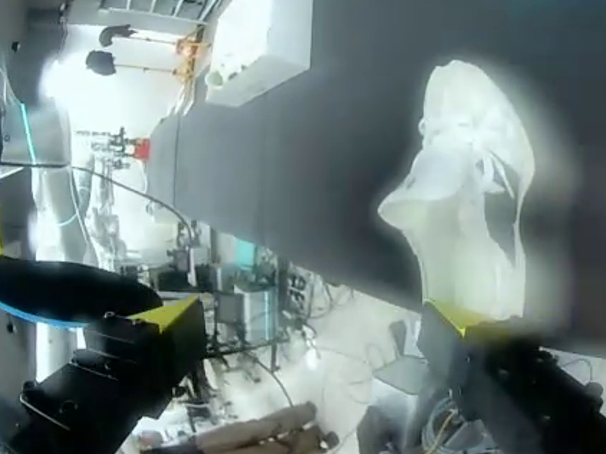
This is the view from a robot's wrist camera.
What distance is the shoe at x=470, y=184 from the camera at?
20.9 centimeters
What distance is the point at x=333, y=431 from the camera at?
177.6 centimeters
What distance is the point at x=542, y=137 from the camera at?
22.1 centimeters
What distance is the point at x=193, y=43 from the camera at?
414.9 centimeters
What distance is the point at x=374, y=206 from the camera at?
42.7 centimeters
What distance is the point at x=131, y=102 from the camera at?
381.5 centimeters
